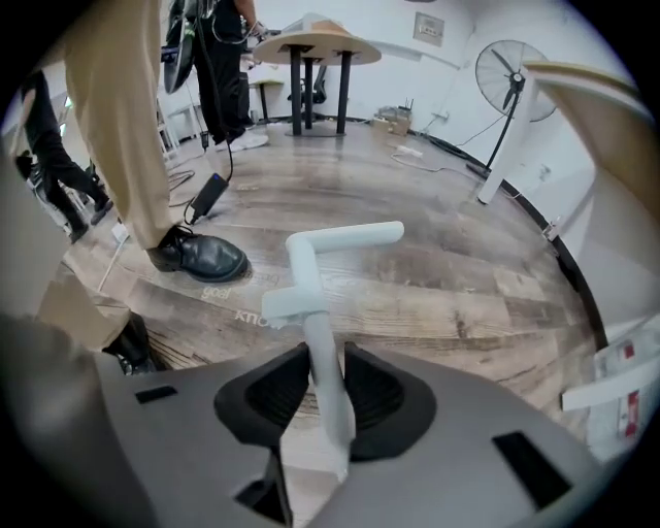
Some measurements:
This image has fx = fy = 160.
- Could you figure out which of pixel (331, 128) and pixel (260, 207) is farther away?
- Pixel (331, 128)
- How far do you reckon pixel (331, 128) is from pixel (339, 164), in meters?
- 1.20 metres
- Quick one: how much further out is pixel (273, 126) than pixel (432, 312), in meters?
- 1.18 metres
